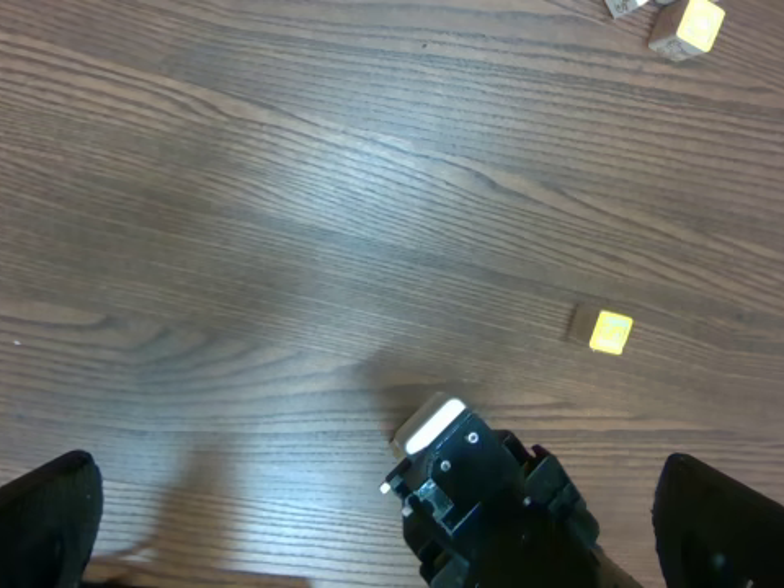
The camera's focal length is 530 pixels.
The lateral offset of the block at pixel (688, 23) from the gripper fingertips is 22.1 centimetres to the right.
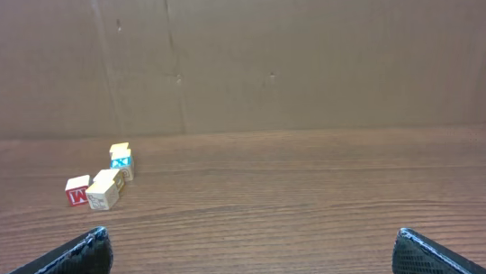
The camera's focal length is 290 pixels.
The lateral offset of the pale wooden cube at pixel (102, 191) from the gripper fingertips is 20.8 centimetres to the left.
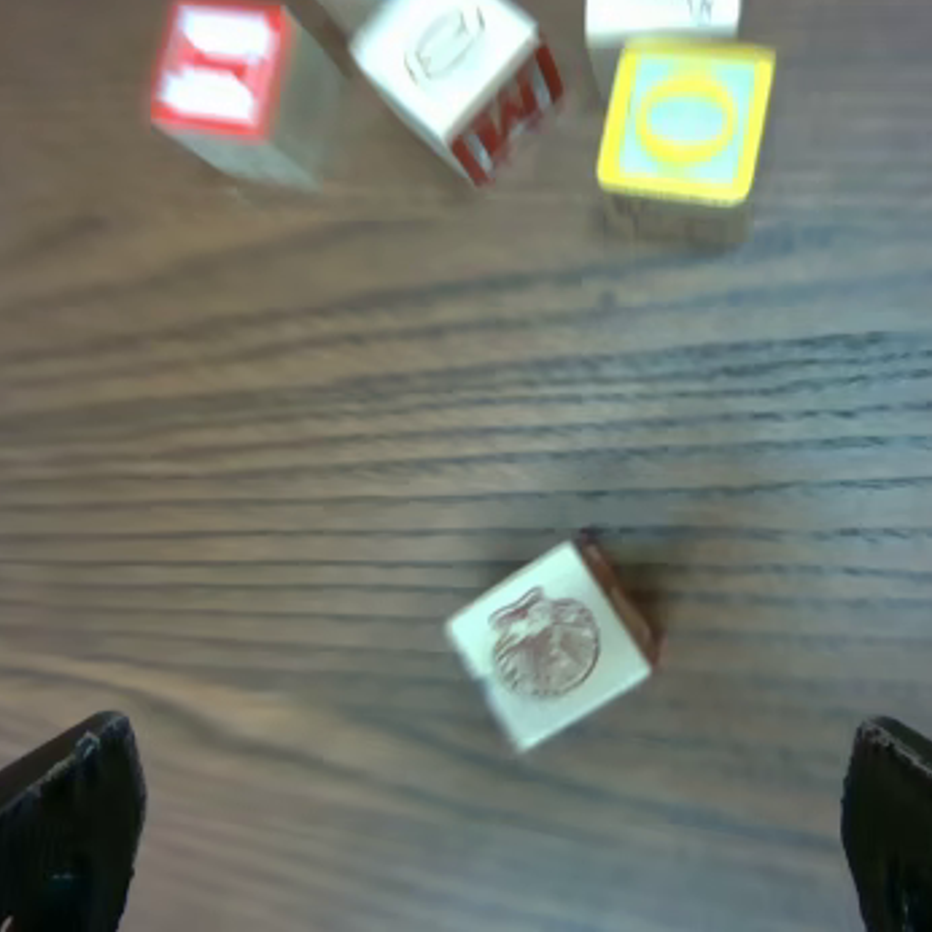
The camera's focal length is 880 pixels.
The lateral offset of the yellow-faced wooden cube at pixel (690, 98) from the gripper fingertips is 3.9 centimetres to the right.
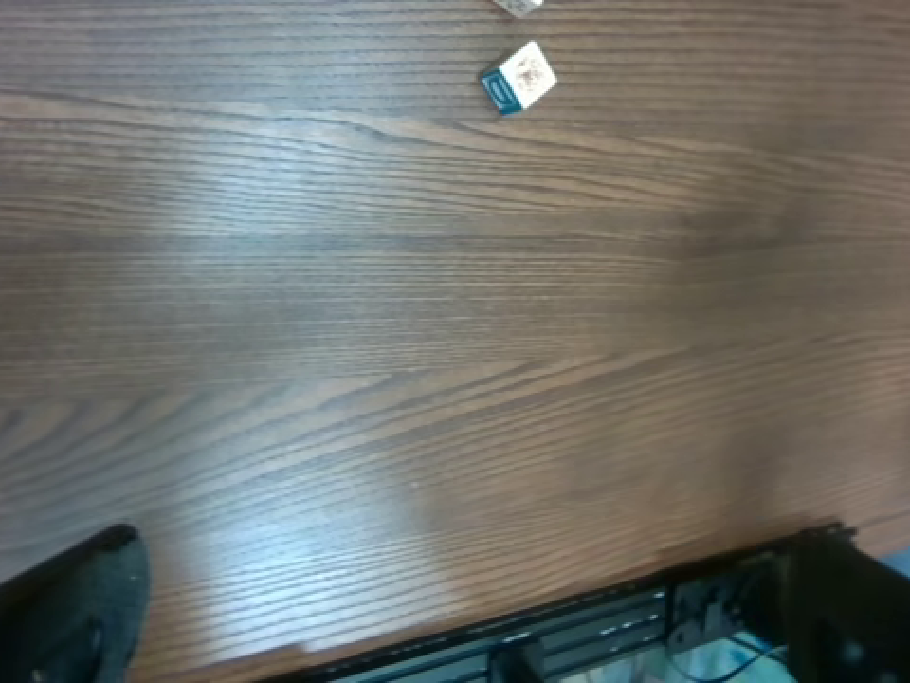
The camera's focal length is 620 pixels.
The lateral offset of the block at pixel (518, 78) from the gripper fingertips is 3.8 centimetres to the right.
